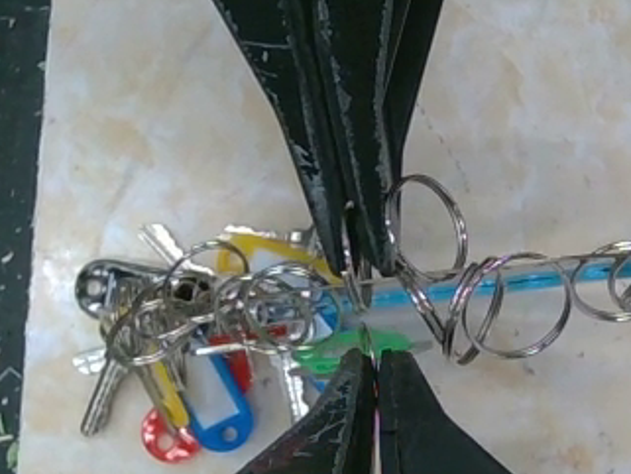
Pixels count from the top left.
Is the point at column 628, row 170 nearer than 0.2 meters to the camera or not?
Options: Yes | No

No

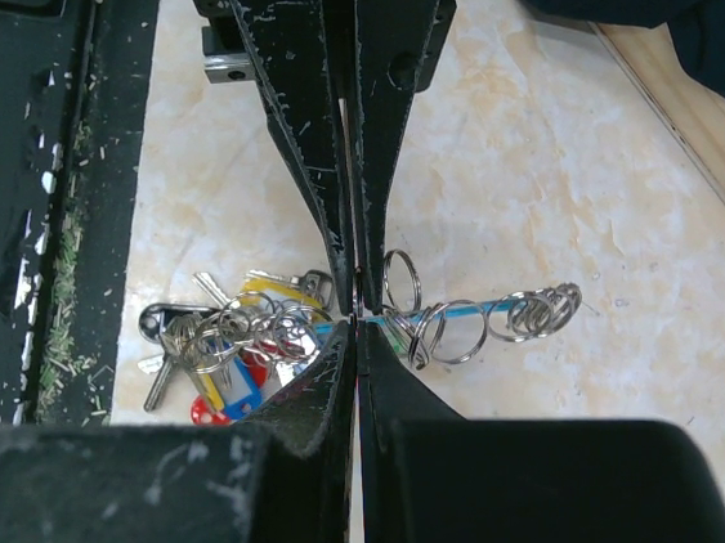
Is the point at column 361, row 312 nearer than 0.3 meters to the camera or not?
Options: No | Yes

Yes

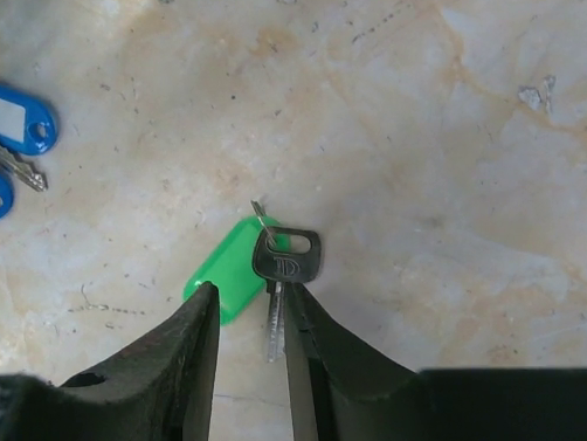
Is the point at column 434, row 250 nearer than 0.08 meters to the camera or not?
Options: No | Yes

No

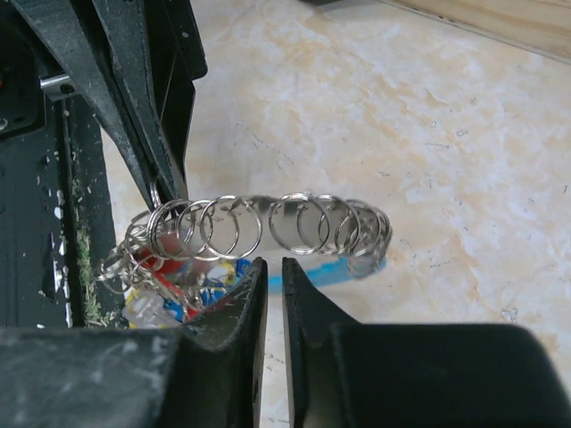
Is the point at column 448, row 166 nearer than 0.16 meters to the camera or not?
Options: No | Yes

No

